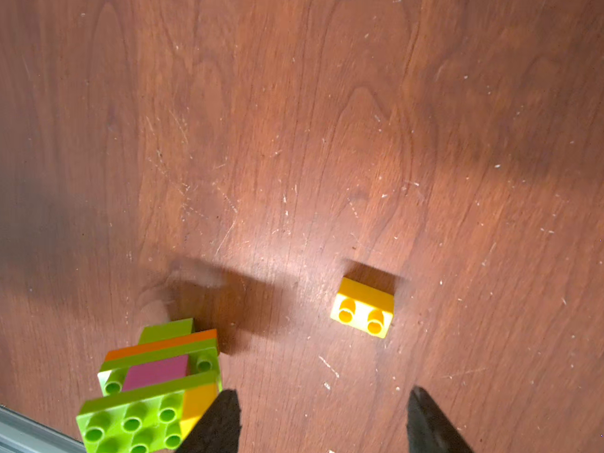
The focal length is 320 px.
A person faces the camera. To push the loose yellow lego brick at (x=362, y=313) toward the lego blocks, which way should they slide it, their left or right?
Right.
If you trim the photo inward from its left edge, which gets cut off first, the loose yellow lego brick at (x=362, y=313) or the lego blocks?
The lego blocks.
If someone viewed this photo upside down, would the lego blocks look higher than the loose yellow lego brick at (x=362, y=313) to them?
Yes.
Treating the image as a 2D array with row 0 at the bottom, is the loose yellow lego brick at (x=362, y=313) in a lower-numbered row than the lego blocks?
No.
